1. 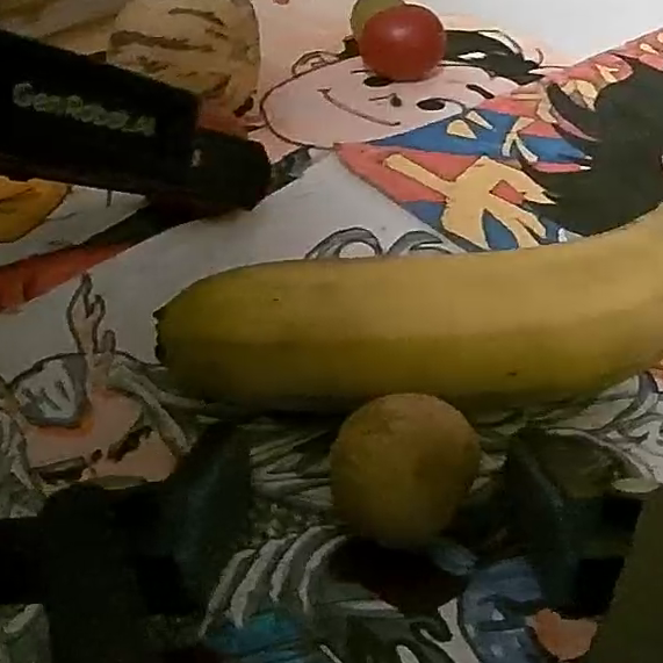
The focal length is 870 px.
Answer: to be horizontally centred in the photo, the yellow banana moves left.
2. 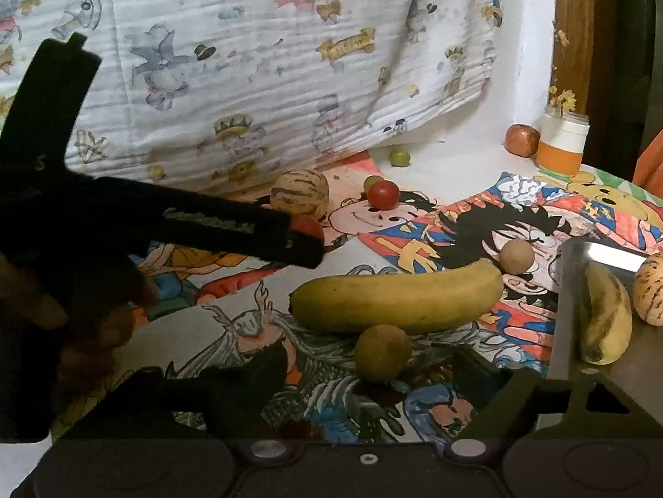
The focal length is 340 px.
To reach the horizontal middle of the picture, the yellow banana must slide left.
